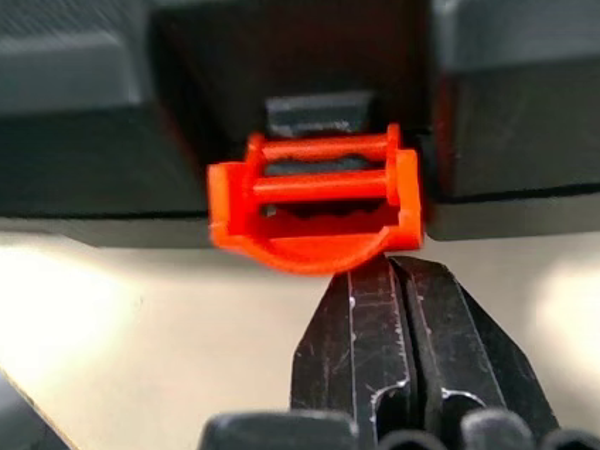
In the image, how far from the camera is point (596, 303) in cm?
11.1

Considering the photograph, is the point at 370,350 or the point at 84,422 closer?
the point at 370,350

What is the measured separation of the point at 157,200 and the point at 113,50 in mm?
25

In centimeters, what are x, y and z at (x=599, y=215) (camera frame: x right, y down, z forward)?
(5.2, -0.2, 9.3)

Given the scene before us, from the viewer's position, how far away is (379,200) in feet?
0.257

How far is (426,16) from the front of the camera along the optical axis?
65mm

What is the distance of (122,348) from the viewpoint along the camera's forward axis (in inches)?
5.24

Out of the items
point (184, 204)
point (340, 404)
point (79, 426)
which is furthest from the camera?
point (79, 426)

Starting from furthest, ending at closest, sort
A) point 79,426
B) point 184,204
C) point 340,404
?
point 79,426 → point 184,204 → point 340,404

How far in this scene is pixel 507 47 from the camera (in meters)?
0.060

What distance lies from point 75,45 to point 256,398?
81mm

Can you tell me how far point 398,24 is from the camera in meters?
0.067

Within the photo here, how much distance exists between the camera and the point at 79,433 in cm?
12.9

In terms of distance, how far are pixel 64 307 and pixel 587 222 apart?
0.119 meters

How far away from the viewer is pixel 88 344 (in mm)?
136

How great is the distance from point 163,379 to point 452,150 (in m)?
0.088

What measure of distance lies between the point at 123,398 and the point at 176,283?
2.8cm

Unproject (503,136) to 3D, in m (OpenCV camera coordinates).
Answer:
(0.025, -0.011, 0.069)

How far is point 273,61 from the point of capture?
0.071 metres

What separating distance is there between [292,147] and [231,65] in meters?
0.013

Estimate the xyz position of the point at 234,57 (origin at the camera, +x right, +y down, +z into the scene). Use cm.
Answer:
(-0.8, -2.0, 7.1)

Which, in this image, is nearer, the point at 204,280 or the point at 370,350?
the point at 370,350

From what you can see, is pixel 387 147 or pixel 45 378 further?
pixel 45 378
